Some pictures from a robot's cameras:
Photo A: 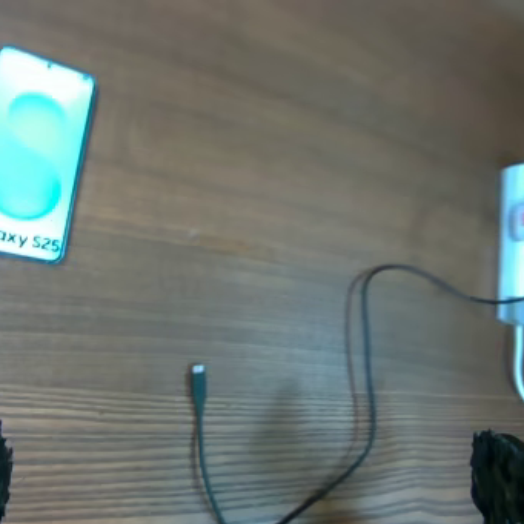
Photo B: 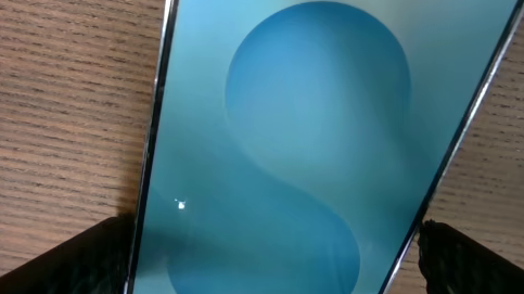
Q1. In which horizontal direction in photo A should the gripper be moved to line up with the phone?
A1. Left.

